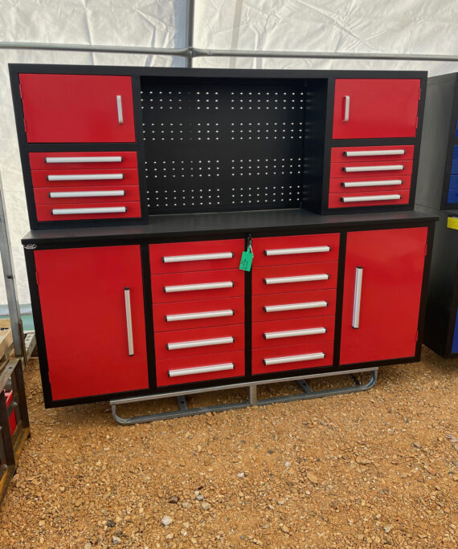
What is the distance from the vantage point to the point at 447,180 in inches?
110

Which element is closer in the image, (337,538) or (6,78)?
(337,538)

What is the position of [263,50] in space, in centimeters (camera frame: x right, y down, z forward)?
(21, -140, 285)

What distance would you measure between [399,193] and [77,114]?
179 cm

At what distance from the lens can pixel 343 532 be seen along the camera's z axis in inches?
68.7

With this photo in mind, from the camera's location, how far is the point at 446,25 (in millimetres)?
2975

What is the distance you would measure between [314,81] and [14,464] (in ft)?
8.00

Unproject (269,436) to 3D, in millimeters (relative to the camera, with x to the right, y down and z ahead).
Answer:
(205, 819, 2322)

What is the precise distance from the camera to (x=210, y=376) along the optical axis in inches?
96.3

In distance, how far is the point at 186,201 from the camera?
2.68 meters

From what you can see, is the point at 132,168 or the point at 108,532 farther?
the point at 132,168

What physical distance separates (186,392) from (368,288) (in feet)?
3.73

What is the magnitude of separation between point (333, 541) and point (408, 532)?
30 centimetres

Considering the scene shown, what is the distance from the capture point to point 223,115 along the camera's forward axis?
8.50 feet

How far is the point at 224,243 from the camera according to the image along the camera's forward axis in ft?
7.44

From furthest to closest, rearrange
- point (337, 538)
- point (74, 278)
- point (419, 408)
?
point (419, 408) → point (74, 278) → point (337, 538)

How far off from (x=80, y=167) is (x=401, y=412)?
83.1 inches

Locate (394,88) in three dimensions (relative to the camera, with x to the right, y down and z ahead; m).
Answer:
(0.89, -1.00, 2.48)

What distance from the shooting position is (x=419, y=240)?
8.30 ft

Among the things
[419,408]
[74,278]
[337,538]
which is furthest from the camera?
[419,408]

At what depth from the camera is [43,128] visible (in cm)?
212

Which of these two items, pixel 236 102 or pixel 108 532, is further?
pixel 236 102

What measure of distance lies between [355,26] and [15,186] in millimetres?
2368
